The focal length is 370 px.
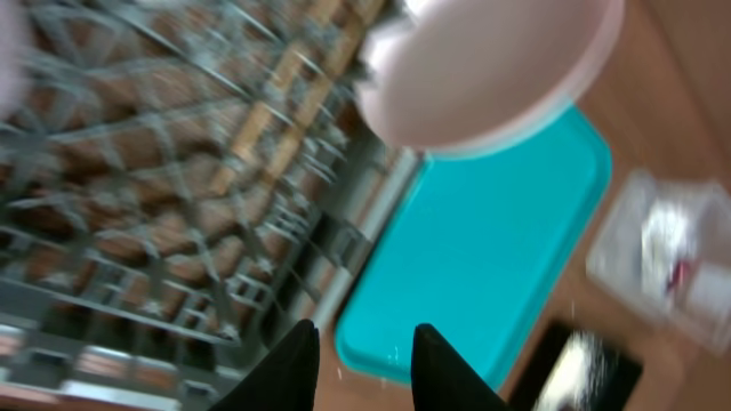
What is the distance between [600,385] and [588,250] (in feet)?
0.89

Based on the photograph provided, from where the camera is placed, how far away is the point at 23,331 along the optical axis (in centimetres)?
23.4

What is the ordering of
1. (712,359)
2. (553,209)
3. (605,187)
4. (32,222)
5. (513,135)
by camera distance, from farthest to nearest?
1. (712,359)
2. (605,187)
3. (553,209)
4. (32,222)
5. (513,135)

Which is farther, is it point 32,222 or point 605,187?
point 605,187

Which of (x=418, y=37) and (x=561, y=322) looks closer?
(x=418, y=37)

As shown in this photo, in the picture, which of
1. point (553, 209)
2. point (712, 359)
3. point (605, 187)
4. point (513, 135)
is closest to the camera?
point (513, 135)

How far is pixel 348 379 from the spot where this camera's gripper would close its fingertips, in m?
0.38

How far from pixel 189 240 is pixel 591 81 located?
0.54 m

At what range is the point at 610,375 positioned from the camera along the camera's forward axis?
673 mm

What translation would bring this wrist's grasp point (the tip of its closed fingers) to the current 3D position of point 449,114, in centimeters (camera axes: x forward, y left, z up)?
(17.5, -6.1, 10.1)

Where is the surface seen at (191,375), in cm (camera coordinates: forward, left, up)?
(27.7, 13.2, -12.7)

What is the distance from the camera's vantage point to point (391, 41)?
0.31m

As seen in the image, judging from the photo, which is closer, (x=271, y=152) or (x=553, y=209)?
(x=271, y=152)

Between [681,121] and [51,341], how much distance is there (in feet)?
2.87

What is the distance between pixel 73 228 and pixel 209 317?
0.13m

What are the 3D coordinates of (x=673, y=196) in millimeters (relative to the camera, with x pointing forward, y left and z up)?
(610, -510, 16)

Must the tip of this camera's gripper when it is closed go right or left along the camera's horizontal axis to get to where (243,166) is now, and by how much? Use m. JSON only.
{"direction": "left", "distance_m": 0.102}

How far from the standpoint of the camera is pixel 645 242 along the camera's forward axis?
63.9 centimetres

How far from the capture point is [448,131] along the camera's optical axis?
0.26 meters

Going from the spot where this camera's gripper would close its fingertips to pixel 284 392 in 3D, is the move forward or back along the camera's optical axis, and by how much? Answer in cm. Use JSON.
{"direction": "back", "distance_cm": 3.4}

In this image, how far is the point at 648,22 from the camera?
534 millimetres

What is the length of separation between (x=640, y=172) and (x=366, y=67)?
0.55 m

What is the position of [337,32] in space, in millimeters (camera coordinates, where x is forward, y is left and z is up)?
(322, 25, 152)

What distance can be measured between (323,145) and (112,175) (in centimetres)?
16.7

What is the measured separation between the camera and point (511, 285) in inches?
20.63

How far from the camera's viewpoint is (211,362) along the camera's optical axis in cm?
30.2

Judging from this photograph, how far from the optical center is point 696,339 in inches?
34.05
